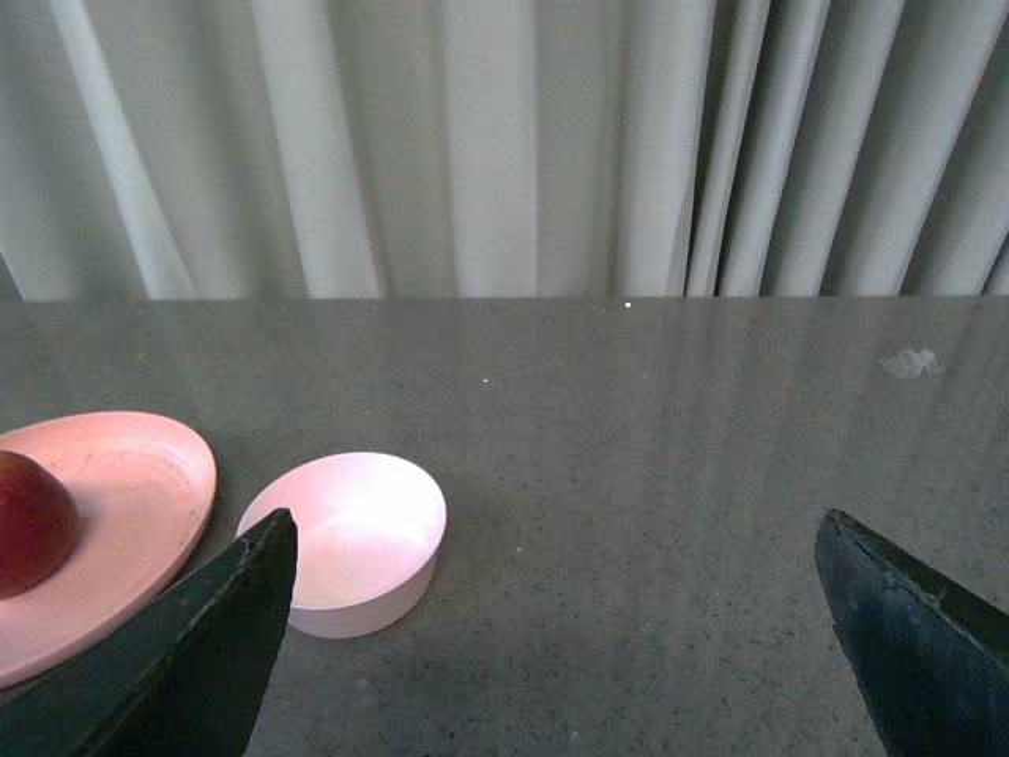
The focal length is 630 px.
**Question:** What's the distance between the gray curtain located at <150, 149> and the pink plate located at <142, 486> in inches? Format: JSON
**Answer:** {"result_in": 14.2}

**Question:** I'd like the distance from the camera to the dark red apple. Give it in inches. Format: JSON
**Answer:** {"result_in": 14.5}

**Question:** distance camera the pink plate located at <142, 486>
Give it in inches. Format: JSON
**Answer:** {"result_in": 17.8}

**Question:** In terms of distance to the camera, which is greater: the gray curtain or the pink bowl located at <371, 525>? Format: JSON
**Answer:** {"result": "gray curtain"}

